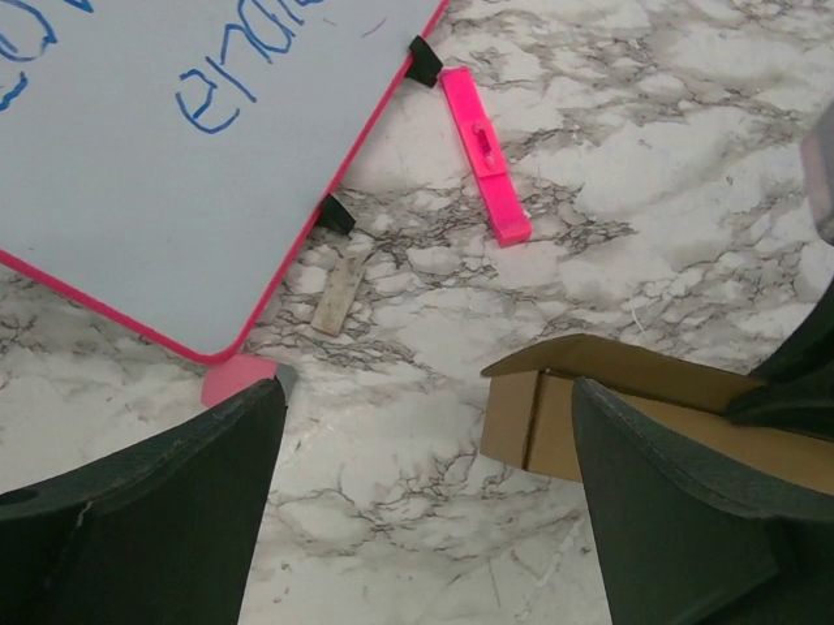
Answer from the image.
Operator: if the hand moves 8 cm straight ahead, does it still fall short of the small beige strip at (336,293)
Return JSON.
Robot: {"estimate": true}
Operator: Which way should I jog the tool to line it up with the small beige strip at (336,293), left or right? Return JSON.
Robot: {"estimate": "left"}
